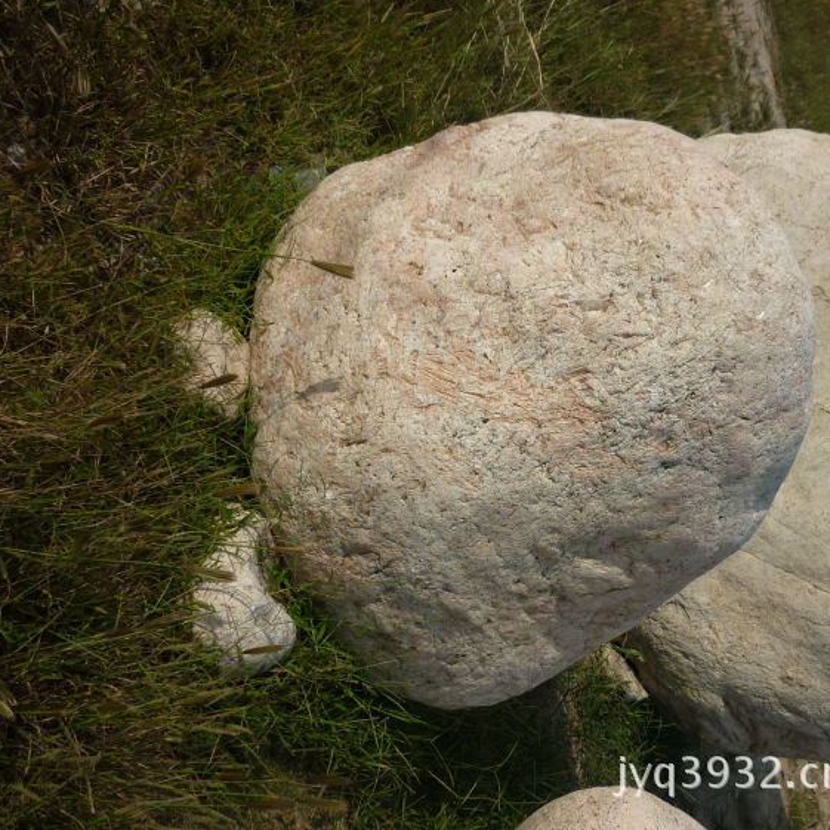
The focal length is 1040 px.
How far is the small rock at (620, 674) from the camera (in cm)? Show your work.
Edges: (602, 647), (640, 702)
Physical span ≈ 27.1 cm
Apparent span = √((640 - 602)² + (702 - 647)²) = 67 px
Distance = focal length · physical span / apparent span = 1040 · 27.1 / 67 = 420.7 cm
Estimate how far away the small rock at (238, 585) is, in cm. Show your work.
Edges: (227, 538), (266, 670)
Physical span ≈ 32.3 cm
Apparent span = √((266 - 227)² + (670 - 538)²) = 138 px
Distance = focal length · physical span / apparent span = 1040 · 32.3 / 138 = 243.4 cm
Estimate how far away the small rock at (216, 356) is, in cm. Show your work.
Edges: (205, 310), (228, 417)
Physical span ≈ 26.8 cm
Apparent span = √((228 - 205)² + (417 - 310)²) = 109 px
Distance = focal length · physical span / apparent span = 1040 · 26.8 / 109 = 255.7 cm
